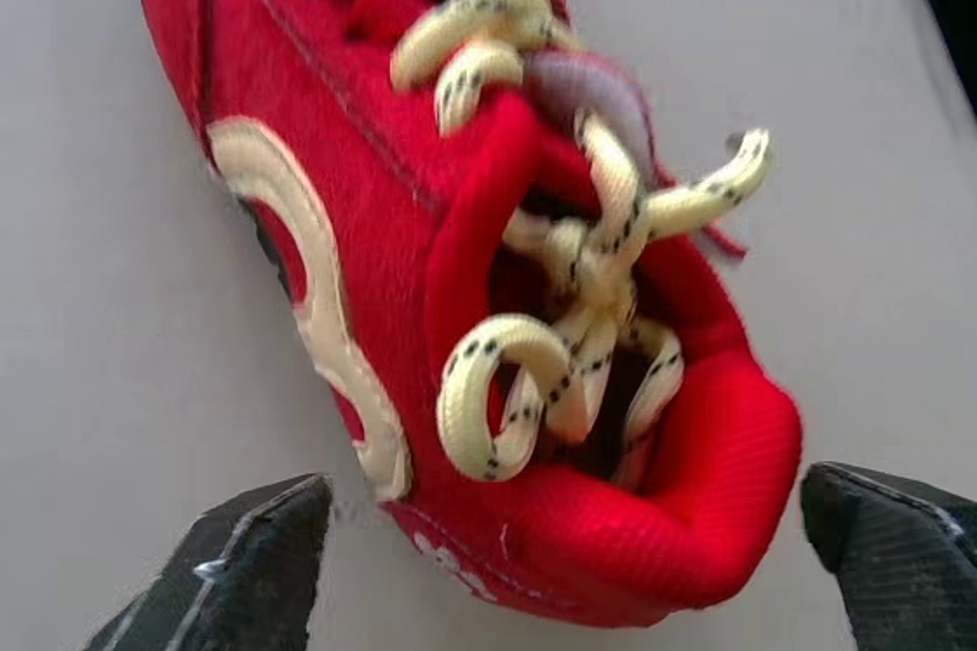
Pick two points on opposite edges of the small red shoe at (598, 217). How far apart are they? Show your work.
Real size ≈ 7.6 cm
Edge pixels: (313, 360), (765, 134)
Apparent size = √((765 − 313)² + (360 − 134)²) = 505 px
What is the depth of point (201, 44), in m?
0.106
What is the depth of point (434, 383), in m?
0.083
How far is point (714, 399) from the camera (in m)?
0.097
